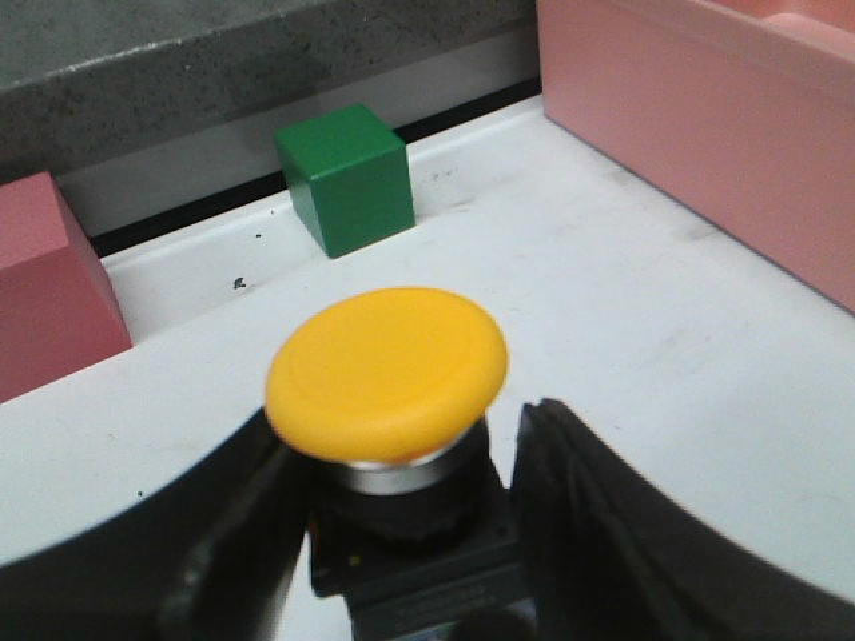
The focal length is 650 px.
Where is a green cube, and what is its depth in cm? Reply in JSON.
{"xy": [342, 159], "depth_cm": 29.5}
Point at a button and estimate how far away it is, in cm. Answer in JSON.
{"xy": [384, 377], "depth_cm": 9.8}
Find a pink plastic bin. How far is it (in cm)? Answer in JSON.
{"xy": [723, 99], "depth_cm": 27.2}
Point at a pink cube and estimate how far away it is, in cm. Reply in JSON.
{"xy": [60, 317], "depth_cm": 26.1}
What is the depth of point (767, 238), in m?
0.285
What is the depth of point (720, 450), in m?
0.231
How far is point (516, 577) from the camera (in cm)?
11.0
